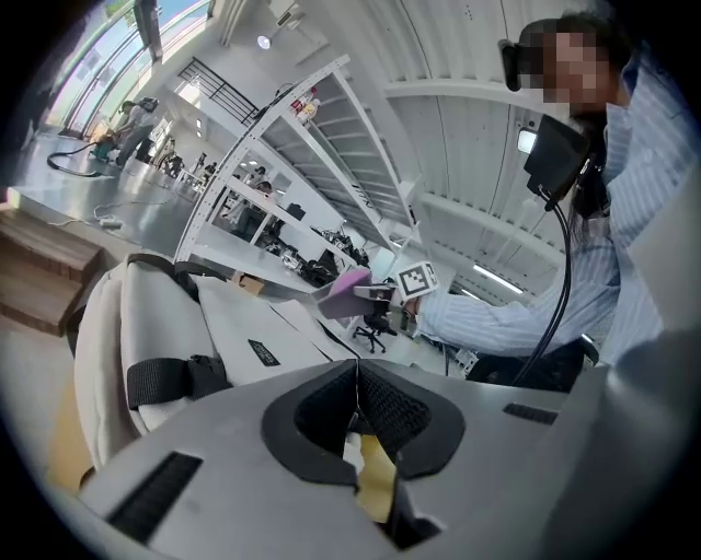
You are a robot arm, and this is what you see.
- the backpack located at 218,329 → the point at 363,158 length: 167.2 cm
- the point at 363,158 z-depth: 132.3 cm
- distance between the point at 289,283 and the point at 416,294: 103.5 cm
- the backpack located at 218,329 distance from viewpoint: 15.7 cm
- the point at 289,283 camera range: 116.8 cm
